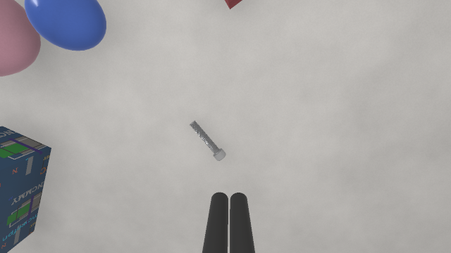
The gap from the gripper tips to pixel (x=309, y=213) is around 9 cm.
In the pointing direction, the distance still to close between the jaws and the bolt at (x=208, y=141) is 4 cm.
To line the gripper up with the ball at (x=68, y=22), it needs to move 9 cm left.
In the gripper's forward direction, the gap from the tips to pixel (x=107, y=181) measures 5 cm.
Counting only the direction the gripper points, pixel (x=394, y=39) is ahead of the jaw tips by 3 cm.
